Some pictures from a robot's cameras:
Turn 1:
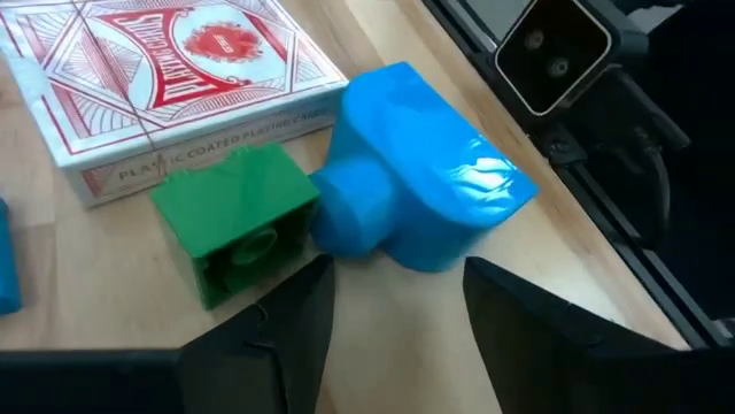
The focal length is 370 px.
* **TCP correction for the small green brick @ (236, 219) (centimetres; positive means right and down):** [-4, -3]
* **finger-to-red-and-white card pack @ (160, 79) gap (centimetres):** 9
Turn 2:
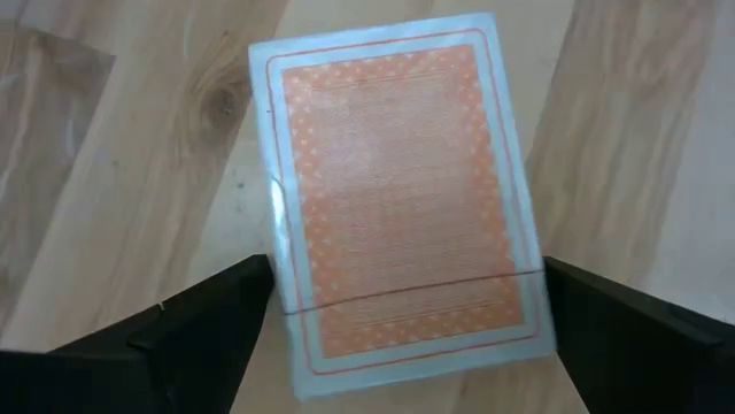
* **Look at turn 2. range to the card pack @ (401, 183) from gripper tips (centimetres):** 3
